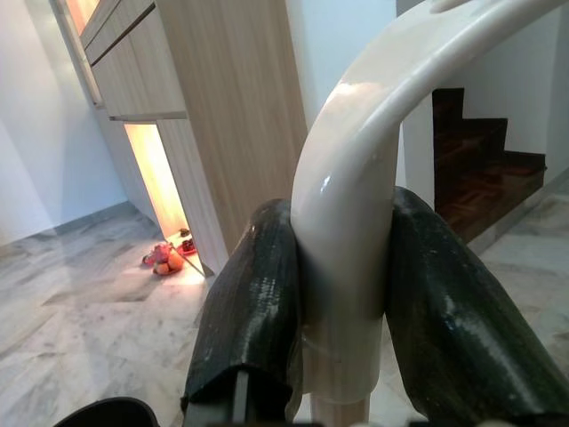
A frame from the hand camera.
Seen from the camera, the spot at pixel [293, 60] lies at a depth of 124 cm.
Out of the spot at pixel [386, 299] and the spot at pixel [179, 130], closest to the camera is the spot at pixel [386, 299].
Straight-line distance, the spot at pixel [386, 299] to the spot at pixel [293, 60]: 128 cm.
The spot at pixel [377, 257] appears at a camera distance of 7 cm.
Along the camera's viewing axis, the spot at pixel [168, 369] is 118 cm out.
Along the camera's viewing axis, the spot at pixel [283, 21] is 119 cm out.
